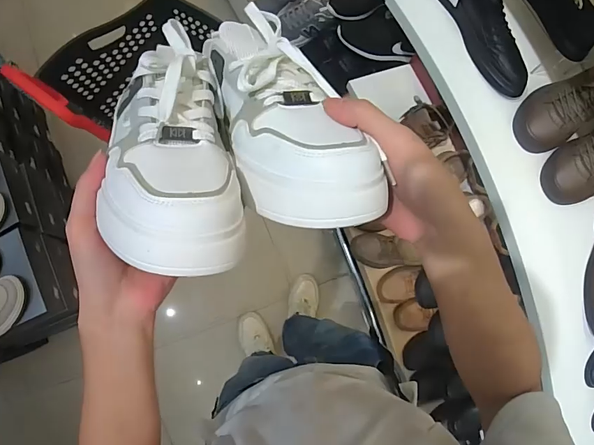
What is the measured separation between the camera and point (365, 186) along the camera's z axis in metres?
0.26

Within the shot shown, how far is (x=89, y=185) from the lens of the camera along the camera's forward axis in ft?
0.92

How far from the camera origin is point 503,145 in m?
0.67

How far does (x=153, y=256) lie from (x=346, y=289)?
125.4 cm

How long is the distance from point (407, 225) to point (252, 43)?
0.18m

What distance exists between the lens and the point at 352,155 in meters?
0.26

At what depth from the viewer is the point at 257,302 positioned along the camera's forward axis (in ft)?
4.69

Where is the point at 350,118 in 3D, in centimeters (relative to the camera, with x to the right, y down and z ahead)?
(3.6, -6.8, 27.7)

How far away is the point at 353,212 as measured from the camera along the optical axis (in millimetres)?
260

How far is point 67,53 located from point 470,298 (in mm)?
1021

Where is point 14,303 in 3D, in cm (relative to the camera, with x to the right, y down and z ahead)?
(-58.6, 16.3, 74.7)

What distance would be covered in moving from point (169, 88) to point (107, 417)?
0.892 ft

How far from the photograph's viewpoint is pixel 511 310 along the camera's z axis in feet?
1.03

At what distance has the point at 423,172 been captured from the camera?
271mm

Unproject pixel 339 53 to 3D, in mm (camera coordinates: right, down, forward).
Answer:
(134, -474, 1145)

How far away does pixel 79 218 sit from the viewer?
27.9 centimetres
